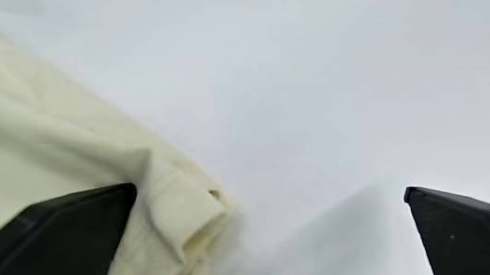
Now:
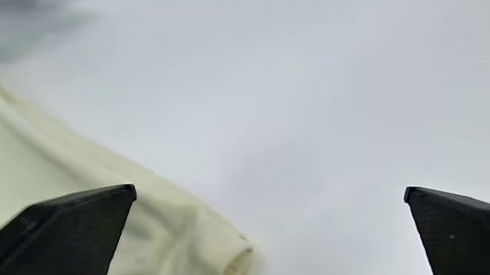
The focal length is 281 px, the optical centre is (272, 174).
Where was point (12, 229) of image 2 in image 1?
on the gripper
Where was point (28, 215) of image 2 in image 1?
on the gripper
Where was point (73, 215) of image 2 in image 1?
on the gripper
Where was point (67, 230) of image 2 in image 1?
on the gripper
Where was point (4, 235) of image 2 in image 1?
on the gripper
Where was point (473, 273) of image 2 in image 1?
on the gripper
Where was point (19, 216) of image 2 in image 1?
on the gripper
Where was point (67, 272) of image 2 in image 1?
on the gripper
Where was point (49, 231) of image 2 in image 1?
on the gripper
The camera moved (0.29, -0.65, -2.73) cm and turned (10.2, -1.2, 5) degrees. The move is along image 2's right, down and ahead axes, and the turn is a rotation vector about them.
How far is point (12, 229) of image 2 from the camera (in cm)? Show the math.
In image 1: it moves with the camera, so can't triangulate
Estimated depth ≈ 6.0 cm
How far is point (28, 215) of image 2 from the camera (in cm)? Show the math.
In image 1: it moves with the camera, so can't triangulate
Estimated depth ≈ 6.4 cm
